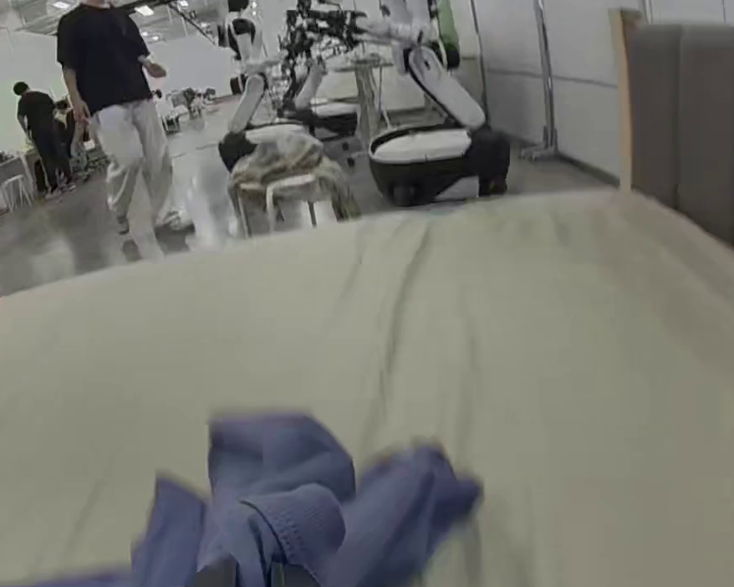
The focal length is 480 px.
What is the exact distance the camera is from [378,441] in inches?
14.54

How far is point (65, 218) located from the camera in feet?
13.488

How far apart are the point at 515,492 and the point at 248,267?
0.550m

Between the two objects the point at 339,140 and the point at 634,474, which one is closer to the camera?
the point at 634,474

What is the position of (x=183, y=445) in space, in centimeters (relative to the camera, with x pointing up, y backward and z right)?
(-13.1, -37.6, -15.7)

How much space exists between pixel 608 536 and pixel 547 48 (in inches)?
129.61

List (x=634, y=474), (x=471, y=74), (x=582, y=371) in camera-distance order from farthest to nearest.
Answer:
1. (x=471, y=74)
2. (x=582, y=371)
3. (x=634, y=474)

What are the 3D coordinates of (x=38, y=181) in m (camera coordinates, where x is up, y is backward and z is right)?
(1.861, -5.796, -4.683)

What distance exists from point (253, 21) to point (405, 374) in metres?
3.576

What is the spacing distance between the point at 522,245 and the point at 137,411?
0.572 m

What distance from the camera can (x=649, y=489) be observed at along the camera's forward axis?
0.296 m

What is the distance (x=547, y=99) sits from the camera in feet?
9.854

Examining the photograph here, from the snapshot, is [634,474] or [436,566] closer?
[436,566]

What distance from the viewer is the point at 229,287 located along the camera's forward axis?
67.7 centimetres

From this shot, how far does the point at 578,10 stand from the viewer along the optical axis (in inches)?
93.25

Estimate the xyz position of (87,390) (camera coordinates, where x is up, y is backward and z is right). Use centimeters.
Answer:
(-10.5, -46.5, -31.5)

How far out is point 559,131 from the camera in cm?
302.7

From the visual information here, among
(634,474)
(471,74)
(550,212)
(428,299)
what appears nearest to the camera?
(634,474)

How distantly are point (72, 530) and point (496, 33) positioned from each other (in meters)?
4.033

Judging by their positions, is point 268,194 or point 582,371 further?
point 268,194

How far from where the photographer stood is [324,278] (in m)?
0.665

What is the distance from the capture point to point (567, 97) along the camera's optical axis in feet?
9.235

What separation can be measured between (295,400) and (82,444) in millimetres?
214
